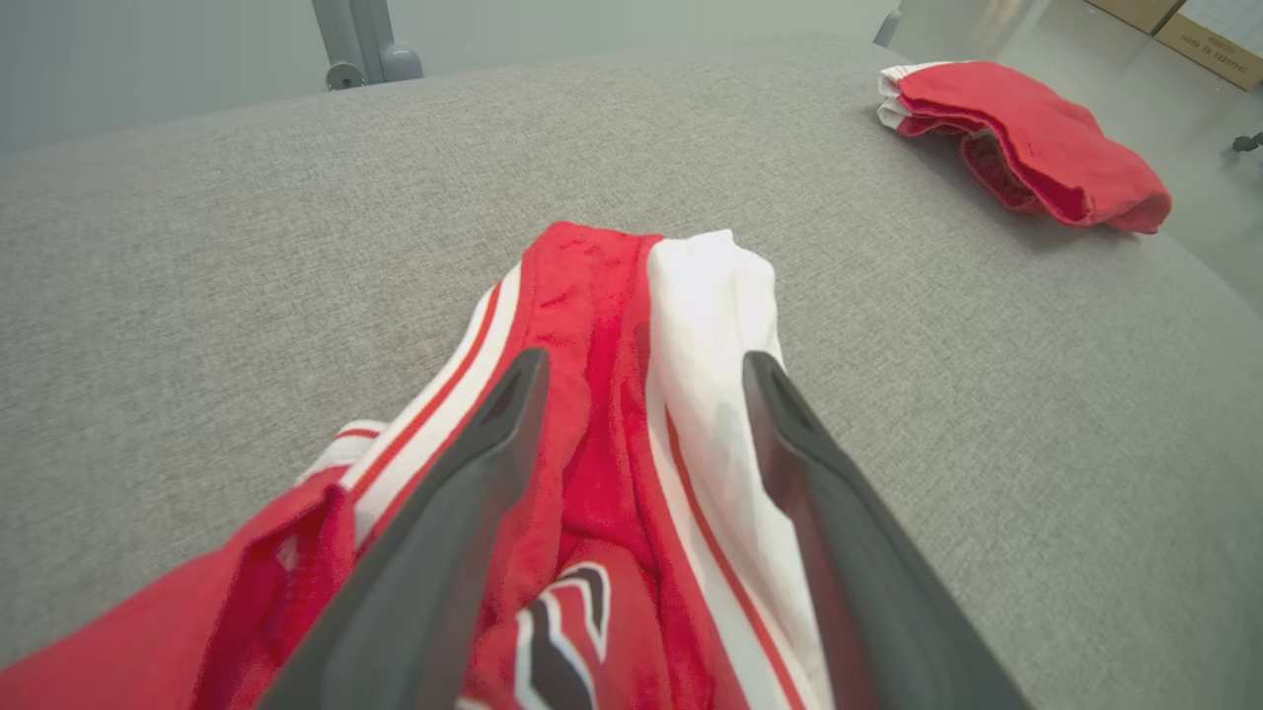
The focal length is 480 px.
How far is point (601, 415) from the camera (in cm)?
13.7
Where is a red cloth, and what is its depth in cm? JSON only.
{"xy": [1054, 169], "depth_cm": 25.3}
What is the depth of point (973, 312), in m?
0.225
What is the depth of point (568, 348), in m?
0.138
